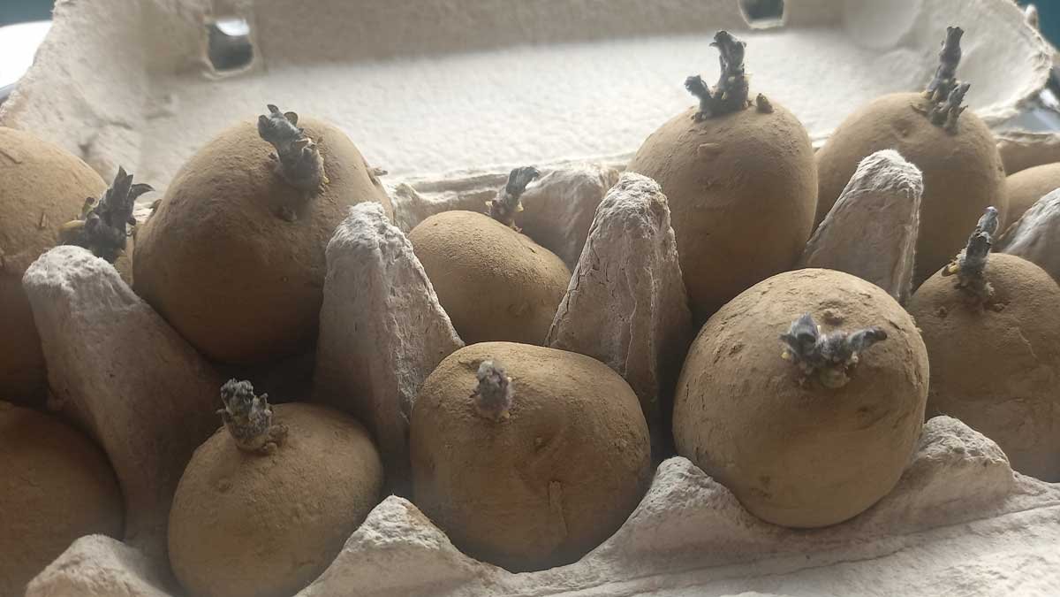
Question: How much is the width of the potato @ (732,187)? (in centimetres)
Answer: 4.7

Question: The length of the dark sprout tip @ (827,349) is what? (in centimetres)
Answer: 1.8

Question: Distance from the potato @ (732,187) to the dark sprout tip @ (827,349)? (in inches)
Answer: 2.1

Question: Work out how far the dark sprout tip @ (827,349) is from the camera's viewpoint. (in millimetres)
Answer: 196

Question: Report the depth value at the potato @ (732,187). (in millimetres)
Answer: 235

